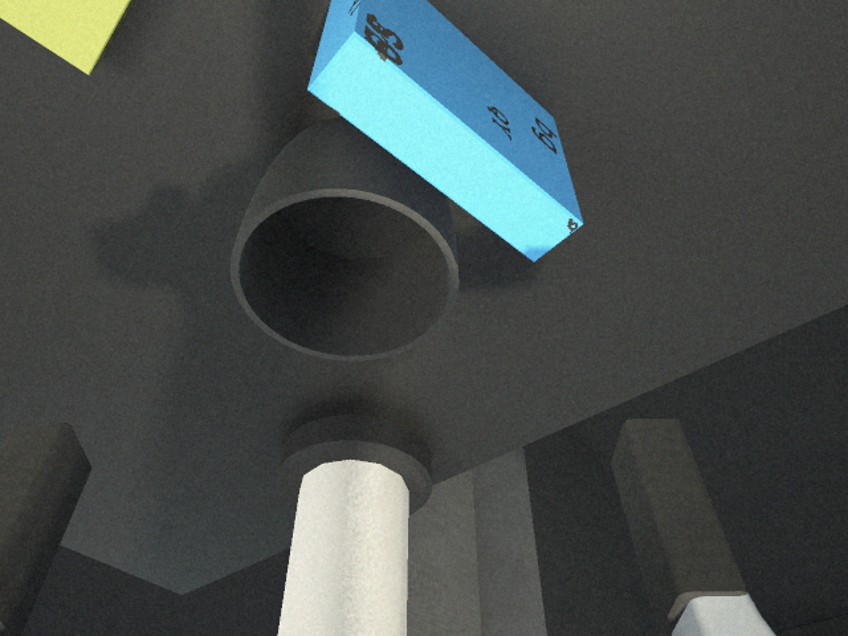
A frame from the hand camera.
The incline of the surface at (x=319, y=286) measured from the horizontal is 83 degrees.
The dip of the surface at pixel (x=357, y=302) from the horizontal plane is 85 degrees.
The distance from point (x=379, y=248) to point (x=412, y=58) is 114 millimeters.
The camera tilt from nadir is 44 degrees.
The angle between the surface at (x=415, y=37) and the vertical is 0 degrees.
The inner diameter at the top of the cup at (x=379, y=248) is 72 millimeters.
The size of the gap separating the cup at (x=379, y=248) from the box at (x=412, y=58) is 15 millimeters.
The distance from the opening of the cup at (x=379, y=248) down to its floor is 52 millimeters.
